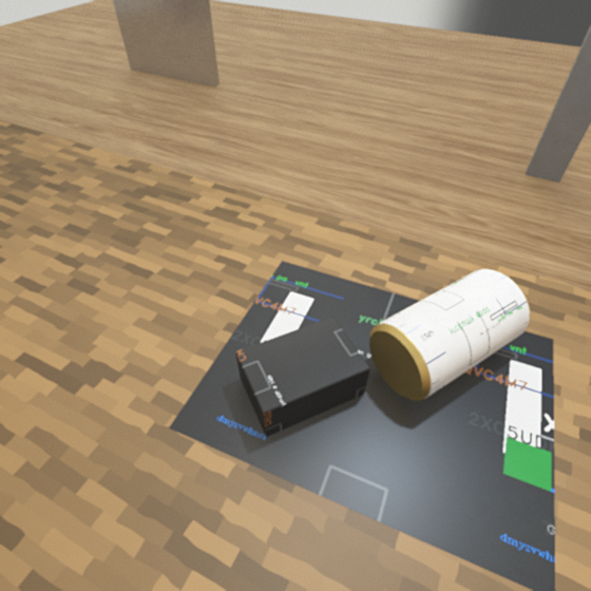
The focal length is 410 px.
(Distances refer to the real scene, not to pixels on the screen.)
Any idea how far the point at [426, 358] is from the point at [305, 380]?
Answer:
~9 centimetres
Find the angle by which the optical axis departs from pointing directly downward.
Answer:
~44 deg
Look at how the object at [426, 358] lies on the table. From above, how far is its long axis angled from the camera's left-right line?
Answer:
~33 deg
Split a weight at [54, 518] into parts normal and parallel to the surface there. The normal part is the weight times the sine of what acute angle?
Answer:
~90 deg
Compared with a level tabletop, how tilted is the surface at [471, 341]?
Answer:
~49 deg
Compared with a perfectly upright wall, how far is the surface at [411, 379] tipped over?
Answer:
~0 deg
